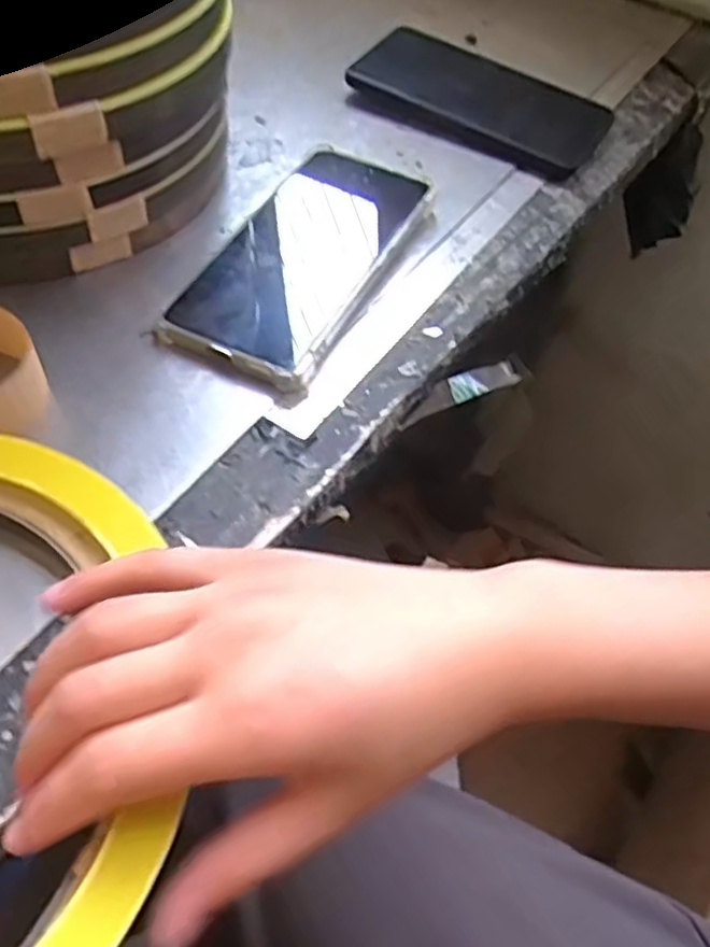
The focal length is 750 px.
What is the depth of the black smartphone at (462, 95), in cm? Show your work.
Opposite edges: (363, 54), (595, 150)
True size parallel to the image plane ≈ 16.5 cm
Size in pixels = √((595 - 363)² + (150 - 54)²) = 251 px
Depth = focal length × true size / size in pixels = 750 × 16.5 / 251 = 49.3 cm
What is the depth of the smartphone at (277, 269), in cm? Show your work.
Opposite edges: (374, 164), (223, 359)
True size parallel to the image plane ≈ 12.9 cm
Size in pixels = √((374 - 223)² + (359 - 164)²) = 247 px
Depth = focal length × true size / size in pixels = 750 × 12.9 / 247 = 39.2 cm
